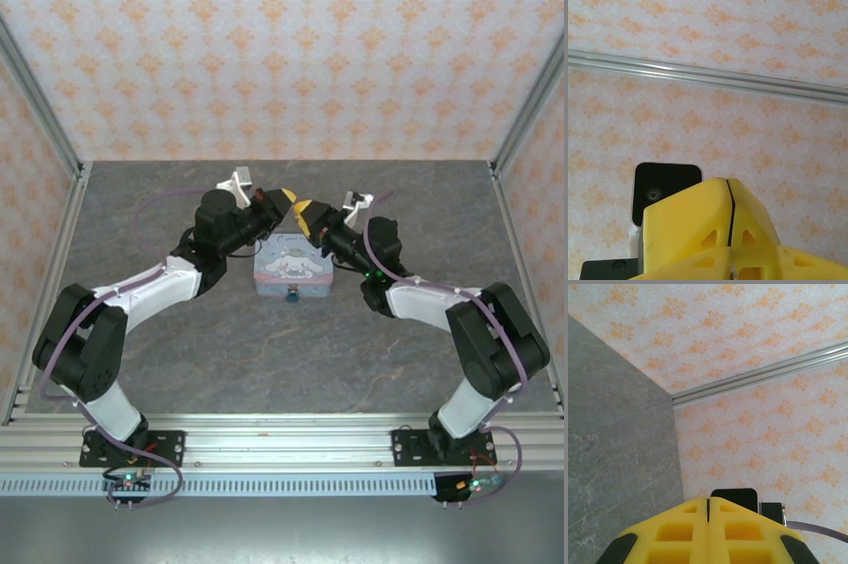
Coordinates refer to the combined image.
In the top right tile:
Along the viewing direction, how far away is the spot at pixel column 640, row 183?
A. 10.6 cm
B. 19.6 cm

B. 19.6 cm

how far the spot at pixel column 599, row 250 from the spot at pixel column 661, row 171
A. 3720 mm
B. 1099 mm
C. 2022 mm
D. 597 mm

D. 597 mm

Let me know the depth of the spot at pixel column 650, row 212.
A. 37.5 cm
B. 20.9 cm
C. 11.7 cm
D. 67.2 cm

C. 11.7 cm

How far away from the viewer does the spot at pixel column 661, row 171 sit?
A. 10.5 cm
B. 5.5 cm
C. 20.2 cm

C. 20.2 cm

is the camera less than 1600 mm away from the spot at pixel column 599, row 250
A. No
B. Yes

B. Yes

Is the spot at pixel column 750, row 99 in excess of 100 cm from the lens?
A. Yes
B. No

B. No

